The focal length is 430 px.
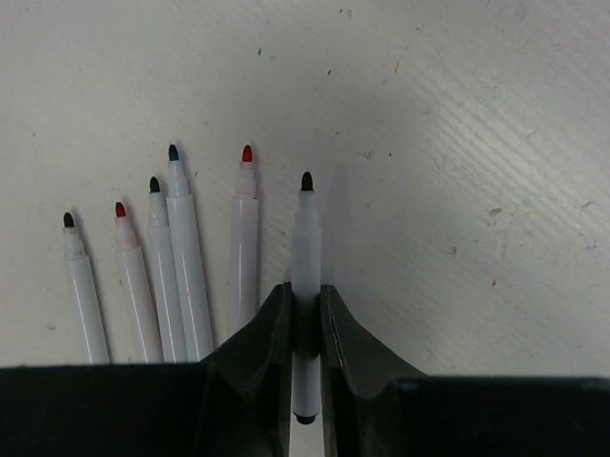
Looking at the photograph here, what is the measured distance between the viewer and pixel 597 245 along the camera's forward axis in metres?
0.13

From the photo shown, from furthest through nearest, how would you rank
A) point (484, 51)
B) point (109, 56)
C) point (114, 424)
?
point (109, 56), point (484, 51), point (114, 424)

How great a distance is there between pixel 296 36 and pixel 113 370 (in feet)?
0.41

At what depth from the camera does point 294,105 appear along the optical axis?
0.14 meters

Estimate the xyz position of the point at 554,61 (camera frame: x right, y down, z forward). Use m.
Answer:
(0.074, -0.049, 0.124)

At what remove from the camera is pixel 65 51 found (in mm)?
151

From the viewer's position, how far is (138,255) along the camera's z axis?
0.16 meters

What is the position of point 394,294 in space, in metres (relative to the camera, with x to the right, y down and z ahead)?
(0.031, 0.023, 0.147)

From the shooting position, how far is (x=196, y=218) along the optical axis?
0.16 metres

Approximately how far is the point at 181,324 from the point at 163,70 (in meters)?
0.09

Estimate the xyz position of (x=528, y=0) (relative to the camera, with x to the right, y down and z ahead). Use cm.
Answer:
(6.5, -6.6, 12.2)

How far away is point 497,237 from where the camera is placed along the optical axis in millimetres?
137

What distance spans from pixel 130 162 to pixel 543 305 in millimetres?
151

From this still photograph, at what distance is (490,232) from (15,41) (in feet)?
0.59

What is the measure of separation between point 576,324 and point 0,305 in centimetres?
22.1

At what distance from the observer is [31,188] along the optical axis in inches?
6.50

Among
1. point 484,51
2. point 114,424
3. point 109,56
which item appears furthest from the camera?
point 109,56

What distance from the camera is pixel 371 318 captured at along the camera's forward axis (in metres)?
0.15

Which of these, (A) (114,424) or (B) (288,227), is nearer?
(A) (114,424)

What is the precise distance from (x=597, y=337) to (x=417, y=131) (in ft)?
0.29

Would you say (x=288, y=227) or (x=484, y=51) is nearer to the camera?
(x=484, y=51)

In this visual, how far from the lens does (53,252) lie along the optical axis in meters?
0.17
